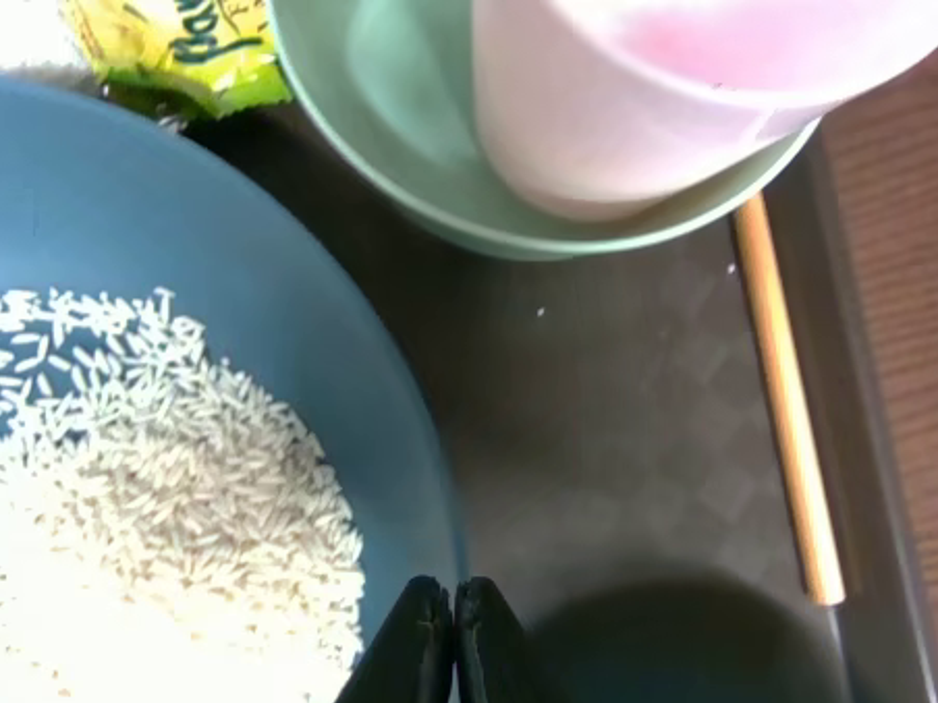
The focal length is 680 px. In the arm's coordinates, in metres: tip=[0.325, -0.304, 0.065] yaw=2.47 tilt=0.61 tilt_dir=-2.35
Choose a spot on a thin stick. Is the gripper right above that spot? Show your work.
Thin stick: pixel (793, 424)
Going straight down, the gripper lands at: (425, 573)
Offset right in the image: about 0.094 m
Offset up in the image: about 0.033 m
Image right, in the arm's axes = (cos(yaw), sin(yaw)) = (cos(2.47), sin(2.47)) = (-0.783, 0.622)
Image up, in the arm's axes = (-sin(yaw), cos(yaw)) = (-0.622, -0.783)
Move = offset right * image right + offset up * image up = 0.094 * (-0.783, 0.622) + 0.033 * (-0.622, -0.783) = (-0.094, 0.033) m
Goal = tip + move = (0.325, -0.304) + (-0.094, 0.033) = (0.231, -0.271) m
Distance to move = sqrt((-0.094)^2 + 0.033^2) = 0.100 m
Lined up (within 0.02 m)? 0.100 >= 0.02, so no
